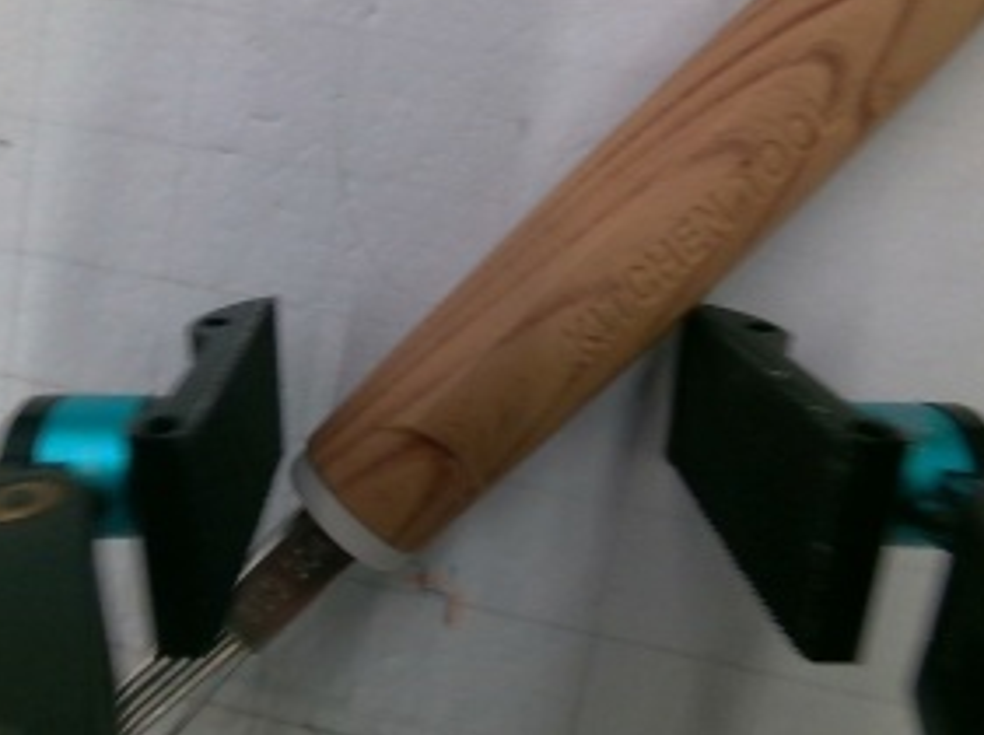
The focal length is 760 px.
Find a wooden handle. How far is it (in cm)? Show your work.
Pixel: (754, 120)
Endpoints: (621, 126), (745, 254)
Span in pixels = sqrt((745 - 621)^2 + (254 - 126)^2) = 178 px
Physical span: about 2.0 cm
Distance from the camera = focal length * physical span / span in pixels = 760 * 2.0 / 178 = 8.5 cm
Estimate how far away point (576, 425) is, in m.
0.101
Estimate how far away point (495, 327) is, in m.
0.084
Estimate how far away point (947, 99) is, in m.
0.092
